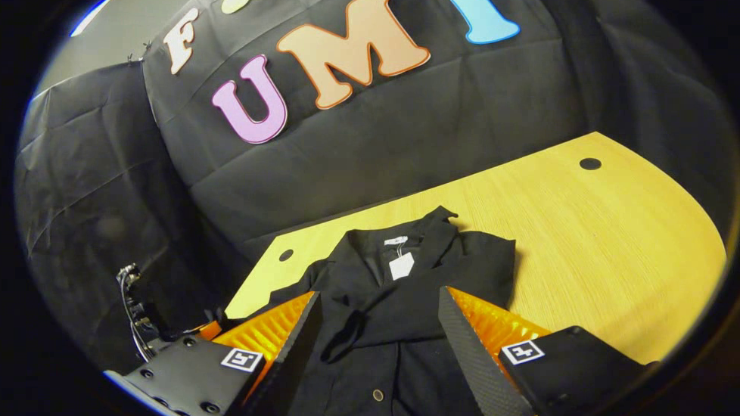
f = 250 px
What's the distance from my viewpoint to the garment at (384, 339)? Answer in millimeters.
287 millimeters
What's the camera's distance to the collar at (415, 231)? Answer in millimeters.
482 millimeters
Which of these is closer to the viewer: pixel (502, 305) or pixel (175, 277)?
pixel (502, 305)
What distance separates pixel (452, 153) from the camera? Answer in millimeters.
644 millimeters
